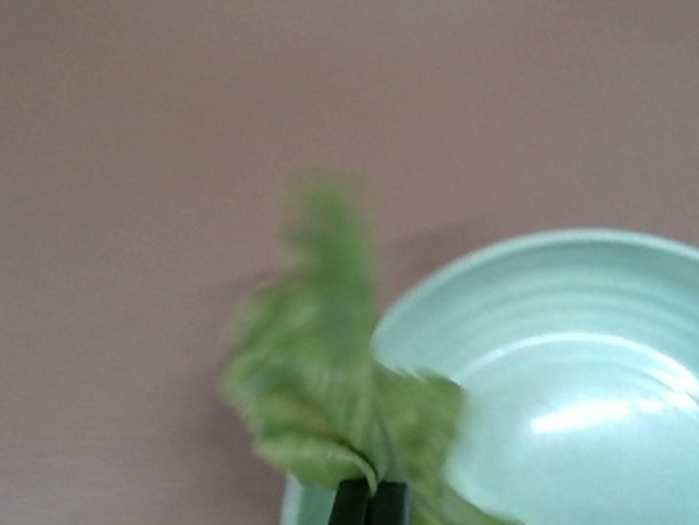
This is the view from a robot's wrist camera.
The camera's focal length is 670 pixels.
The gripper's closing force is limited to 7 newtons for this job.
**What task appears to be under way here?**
A gripper seems to be moving a piece of leafy greenery near a dish.

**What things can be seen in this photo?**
A green leaf, a pale green dish, dark gripper tips and a brownish surface

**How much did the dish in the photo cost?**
The photo can't show what the dish cost.

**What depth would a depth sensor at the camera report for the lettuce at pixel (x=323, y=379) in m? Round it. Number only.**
0.17

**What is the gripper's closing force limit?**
7 newtons

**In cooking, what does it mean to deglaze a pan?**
It means adding liquid to a hot pan to loosen the browned bits stuck to the bottom.

